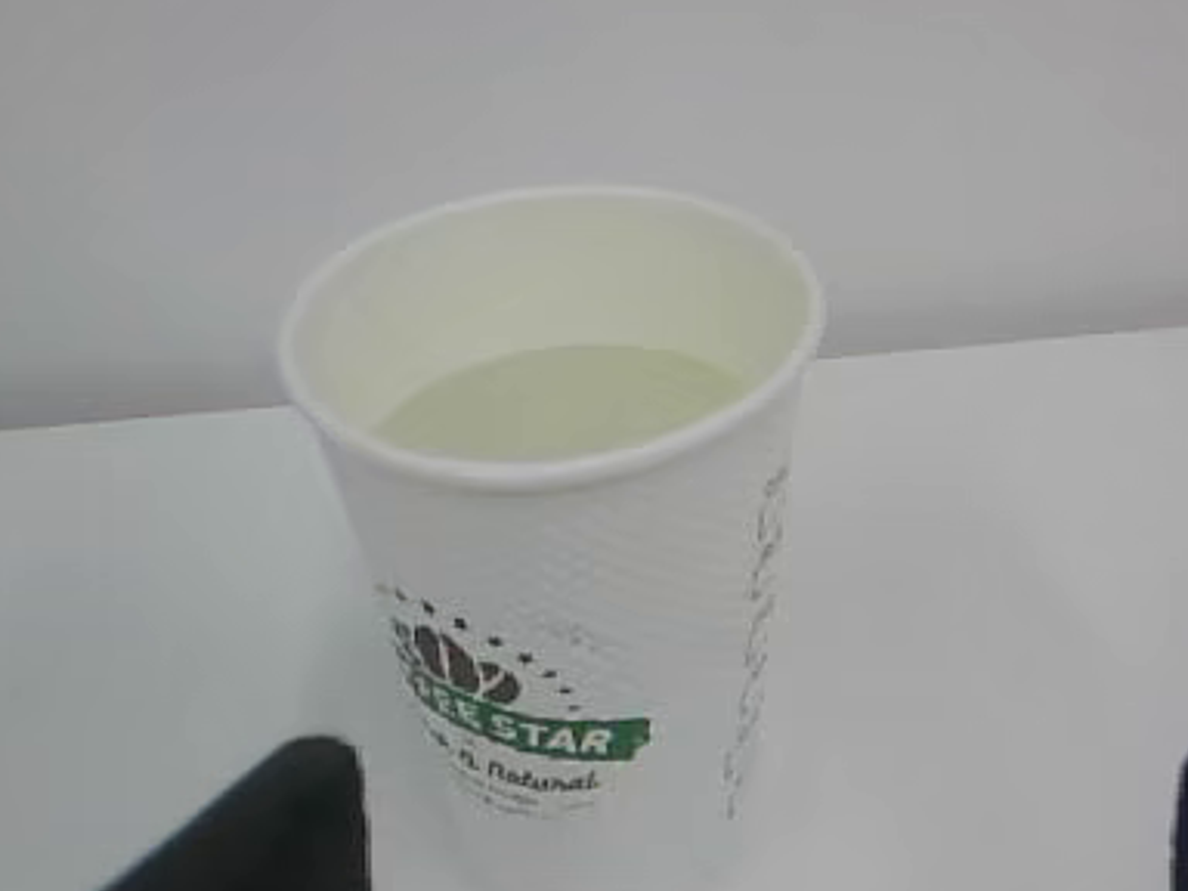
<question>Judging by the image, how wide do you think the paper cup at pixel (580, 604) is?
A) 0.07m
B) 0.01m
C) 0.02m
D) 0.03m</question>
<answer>A</answer>
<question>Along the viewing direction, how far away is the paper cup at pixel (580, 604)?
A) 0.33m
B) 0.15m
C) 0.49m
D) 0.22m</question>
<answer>D</answer>
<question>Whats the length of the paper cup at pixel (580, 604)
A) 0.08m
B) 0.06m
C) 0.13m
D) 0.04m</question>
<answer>C</answer>
